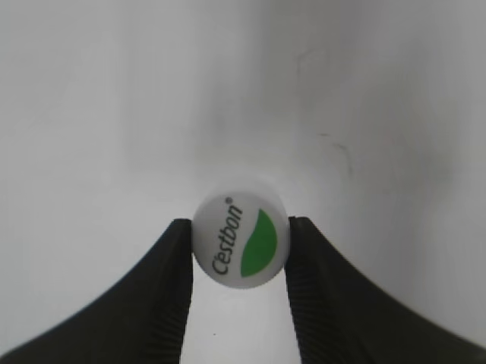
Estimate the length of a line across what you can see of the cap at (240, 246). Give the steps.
True size ≈ 2.9 cm
Endpoints: (239, 189), (242, 288)
Size in the image = √((242 − 239)² + (288 − 189)²) = 99 px
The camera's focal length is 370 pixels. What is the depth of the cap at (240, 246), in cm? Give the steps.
Depth = focal length × true size ÷ size in the image = 370 × 2.9 ÷ 99 = 10.8 cm
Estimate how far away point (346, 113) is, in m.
0.165
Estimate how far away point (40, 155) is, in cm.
18.1
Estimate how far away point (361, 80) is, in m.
0.162
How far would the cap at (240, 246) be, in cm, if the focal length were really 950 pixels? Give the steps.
Depth = focal length × true size ÷ size in the image = 950 × 2.9 ÷ 99 = 27.8 cm
